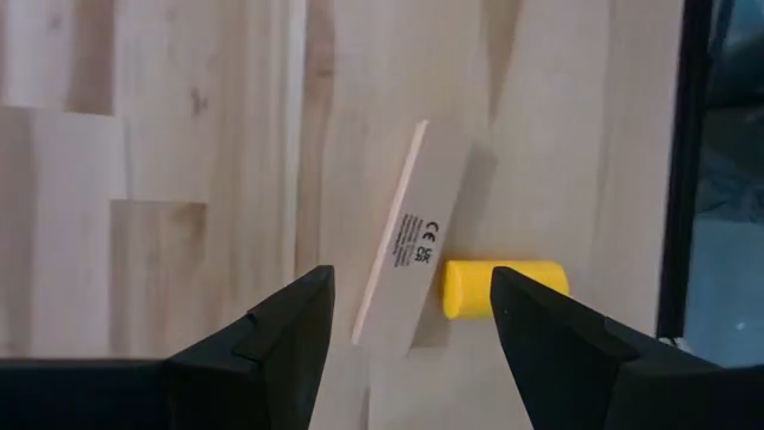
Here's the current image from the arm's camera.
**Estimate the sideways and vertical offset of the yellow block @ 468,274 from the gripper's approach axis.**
3.3cm to the right, then 4.0cm down

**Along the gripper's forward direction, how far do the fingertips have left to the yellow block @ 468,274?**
8.2cm

